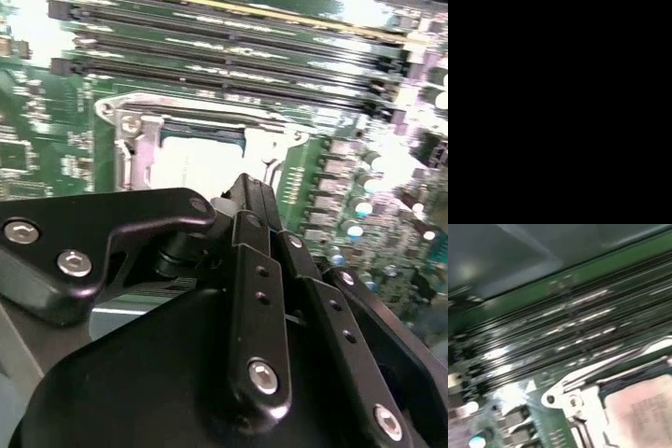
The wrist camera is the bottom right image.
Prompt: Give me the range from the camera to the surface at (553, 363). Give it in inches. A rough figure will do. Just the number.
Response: 8

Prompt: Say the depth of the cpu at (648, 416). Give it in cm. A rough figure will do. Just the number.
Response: 19

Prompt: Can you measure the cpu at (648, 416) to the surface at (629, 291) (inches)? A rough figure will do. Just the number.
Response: 3

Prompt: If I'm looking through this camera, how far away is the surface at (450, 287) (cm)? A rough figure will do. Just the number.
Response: 17

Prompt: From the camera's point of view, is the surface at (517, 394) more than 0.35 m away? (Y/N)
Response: N.

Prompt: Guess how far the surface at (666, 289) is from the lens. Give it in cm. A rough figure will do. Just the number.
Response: 19

